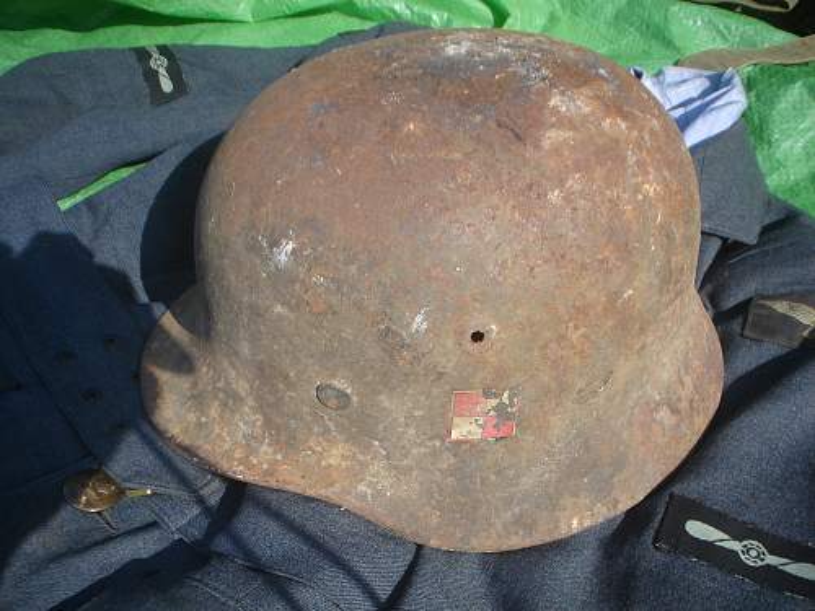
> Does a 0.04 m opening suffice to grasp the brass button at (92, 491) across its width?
yes
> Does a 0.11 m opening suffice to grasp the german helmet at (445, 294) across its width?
no
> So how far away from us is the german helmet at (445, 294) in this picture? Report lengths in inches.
About 21.8 in.
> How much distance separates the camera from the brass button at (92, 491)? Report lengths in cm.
Roughly 66.3 cm.
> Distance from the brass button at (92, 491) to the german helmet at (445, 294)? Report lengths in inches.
approx 9.1 in
